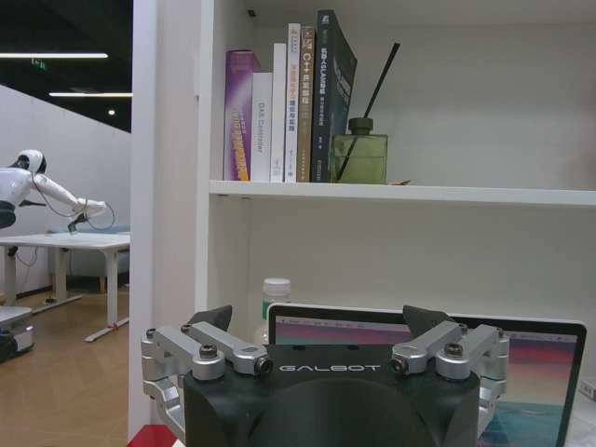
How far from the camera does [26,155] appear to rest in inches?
104.22

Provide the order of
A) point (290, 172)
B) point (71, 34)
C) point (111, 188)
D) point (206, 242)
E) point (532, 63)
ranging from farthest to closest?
1. point (71, 34)
2. point (111, 188)
3. point (532, 63)
4. point (290, 172)
5. point (206, 242)

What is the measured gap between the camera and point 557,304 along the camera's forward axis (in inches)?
27.21

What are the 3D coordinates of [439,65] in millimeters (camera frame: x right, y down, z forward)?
(268, -308, 692)

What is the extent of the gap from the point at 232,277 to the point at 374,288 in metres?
0.283

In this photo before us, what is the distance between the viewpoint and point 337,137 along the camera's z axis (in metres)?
0.595

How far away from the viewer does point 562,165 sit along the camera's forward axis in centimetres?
67.5

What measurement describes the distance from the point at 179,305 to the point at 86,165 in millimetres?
4397

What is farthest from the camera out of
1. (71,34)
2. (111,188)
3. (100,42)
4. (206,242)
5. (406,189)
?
(71,34)

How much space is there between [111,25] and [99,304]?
3.659m

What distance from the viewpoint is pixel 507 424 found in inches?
14.13

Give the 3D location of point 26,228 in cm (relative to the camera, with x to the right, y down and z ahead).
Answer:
(-271.8, 1.0, 364.0)

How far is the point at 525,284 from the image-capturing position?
2.282ft

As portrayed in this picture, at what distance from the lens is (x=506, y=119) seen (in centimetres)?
68.3

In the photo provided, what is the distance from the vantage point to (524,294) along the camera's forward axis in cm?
69.6

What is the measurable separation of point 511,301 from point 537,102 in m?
0.376

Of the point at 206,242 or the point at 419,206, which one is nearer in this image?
the point at 206,242

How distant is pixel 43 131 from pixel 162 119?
400.8 cm

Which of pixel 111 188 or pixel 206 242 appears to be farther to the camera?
pixel 111 188

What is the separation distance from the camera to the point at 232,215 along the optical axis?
2.034 ft

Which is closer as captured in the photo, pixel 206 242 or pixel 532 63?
pixel 206 242

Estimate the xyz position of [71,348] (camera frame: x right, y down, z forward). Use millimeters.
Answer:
(-1610, 860, 2580)

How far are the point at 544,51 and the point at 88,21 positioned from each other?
18.342 ft
